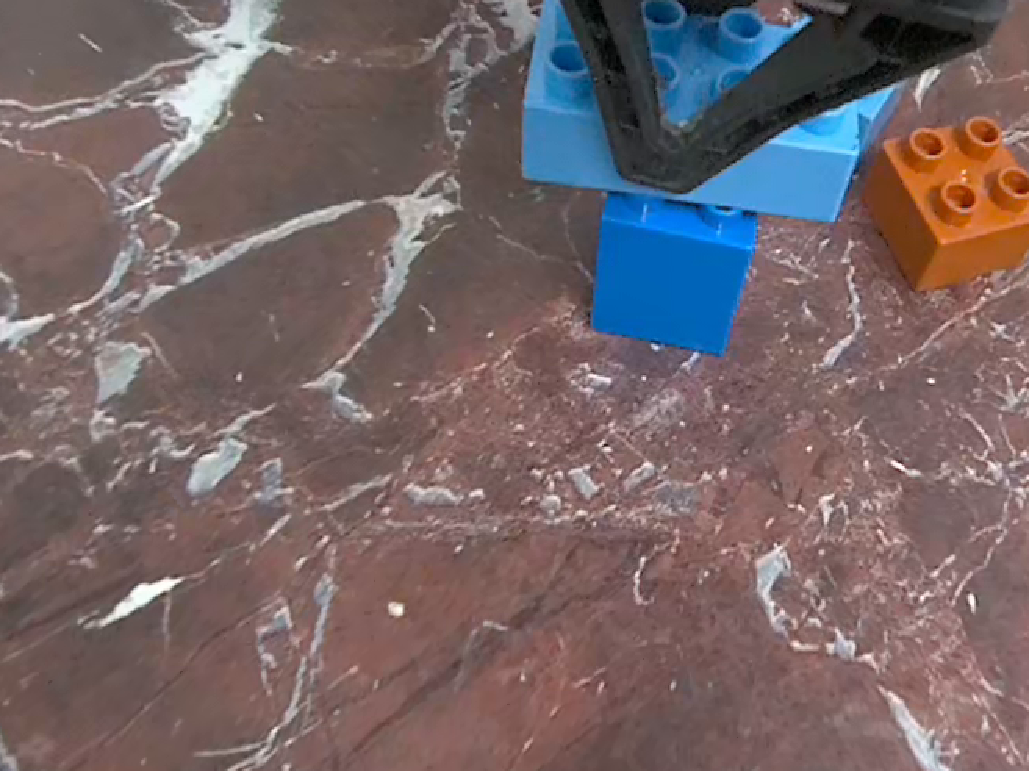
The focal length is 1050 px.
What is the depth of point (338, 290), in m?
0.241
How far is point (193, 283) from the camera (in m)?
0.237
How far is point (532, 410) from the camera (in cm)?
23.0
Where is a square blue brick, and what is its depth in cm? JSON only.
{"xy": [674, 272], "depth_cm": 22.3}
